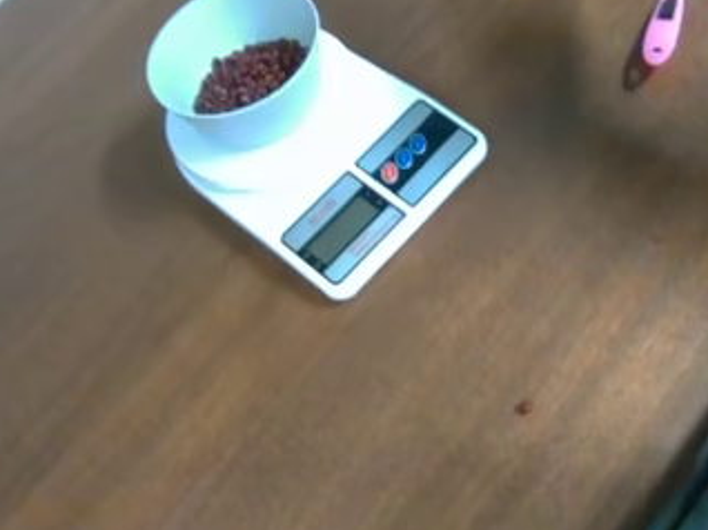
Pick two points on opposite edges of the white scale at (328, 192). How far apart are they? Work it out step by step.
True size ≈ 15.2 cm
Edges: (249, 230), (380, 69)
Size in the image = √((380 - 249)² + (230 - 69)²) = 208 px
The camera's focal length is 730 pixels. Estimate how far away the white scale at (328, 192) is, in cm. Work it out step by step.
Depth = focal length · true size / size in the image = 730 · 15.2 / 208 = 53.3 cm
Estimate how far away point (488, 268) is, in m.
0.468
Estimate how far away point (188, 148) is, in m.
0.504
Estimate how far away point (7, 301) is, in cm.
53.2
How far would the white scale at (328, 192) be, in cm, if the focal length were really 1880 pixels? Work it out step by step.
Depth = focal length · true size / size in the image = 1880 · 15.2 / 208 = 137.4 cm
